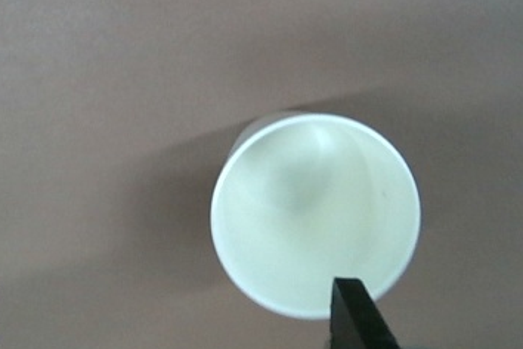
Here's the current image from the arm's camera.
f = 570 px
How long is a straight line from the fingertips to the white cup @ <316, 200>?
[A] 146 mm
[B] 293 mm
A
